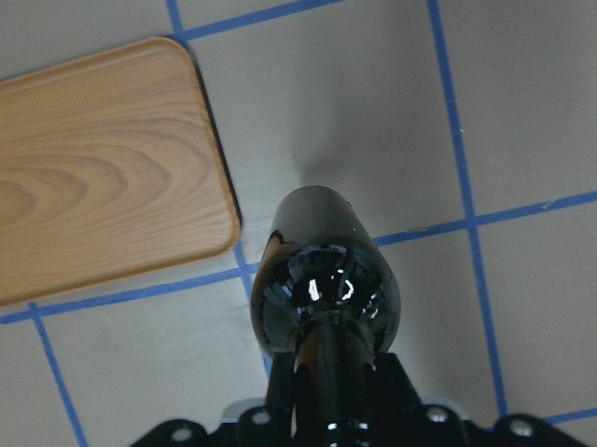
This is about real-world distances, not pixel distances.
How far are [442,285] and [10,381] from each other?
0.51 metres

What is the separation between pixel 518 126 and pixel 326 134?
7.34 inches

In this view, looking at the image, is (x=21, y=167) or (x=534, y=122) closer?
(x=534, y=122)

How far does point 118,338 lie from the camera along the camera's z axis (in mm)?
486

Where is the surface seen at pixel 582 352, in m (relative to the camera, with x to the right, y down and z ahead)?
(0.299, 0.139, 0.459)

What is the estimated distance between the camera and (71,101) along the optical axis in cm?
43.8

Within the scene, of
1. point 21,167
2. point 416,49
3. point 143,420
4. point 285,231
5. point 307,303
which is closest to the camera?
point 307,303

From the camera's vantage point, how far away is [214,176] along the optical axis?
444 mm

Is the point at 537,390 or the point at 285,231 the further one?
the point at 537,390

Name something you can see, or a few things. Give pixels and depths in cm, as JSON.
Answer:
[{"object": "bottle", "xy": [322, 280], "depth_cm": 19.1}, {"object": "tray", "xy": [94, 178], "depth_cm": 45.1}]

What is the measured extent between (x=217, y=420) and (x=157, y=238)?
222mm

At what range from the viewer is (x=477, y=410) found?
1.567ft

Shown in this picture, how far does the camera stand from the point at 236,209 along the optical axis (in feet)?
1.47

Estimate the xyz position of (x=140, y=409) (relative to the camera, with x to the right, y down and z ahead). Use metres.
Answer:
(-0.188, 0.217, 0.500)

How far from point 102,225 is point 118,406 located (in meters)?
0.21

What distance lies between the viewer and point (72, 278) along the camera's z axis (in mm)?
474

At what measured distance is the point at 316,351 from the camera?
158mm

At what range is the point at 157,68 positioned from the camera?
427 millimetres
